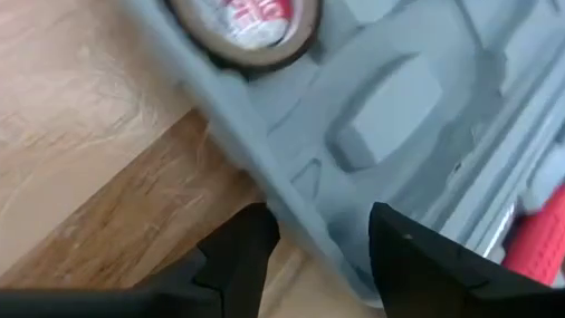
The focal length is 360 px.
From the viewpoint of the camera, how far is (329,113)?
104mm

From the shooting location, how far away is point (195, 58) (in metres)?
0.080

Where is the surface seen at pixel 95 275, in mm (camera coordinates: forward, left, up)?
(87, 45, -28)

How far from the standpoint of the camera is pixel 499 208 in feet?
0.422

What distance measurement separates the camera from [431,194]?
0.385 ft

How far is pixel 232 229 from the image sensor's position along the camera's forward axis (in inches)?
3.23

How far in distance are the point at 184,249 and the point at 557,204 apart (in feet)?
0.471

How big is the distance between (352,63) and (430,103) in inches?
1.24

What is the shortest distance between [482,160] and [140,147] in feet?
0.370

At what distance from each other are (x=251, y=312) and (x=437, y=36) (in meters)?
0.109

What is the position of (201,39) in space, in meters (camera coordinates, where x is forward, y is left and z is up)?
(0.079, 0.018, 0.026)

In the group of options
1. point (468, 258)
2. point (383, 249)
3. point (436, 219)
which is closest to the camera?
point (468, 258)

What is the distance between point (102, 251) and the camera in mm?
88

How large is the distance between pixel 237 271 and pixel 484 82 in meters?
0.119

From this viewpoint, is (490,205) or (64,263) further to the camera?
(490,205)

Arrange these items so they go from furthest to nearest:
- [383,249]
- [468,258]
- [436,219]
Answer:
[436,219] → [383,249] → [468,258]

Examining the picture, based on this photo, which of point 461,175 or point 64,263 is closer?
point 64,263

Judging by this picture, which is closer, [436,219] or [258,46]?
[258,46]

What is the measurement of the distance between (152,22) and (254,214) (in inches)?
1.96

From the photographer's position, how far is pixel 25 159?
0.265ft

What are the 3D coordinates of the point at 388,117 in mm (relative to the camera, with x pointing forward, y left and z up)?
(109, -32, 13)

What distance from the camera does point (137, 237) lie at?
92 mm

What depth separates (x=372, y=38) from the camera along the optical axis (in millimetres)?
112
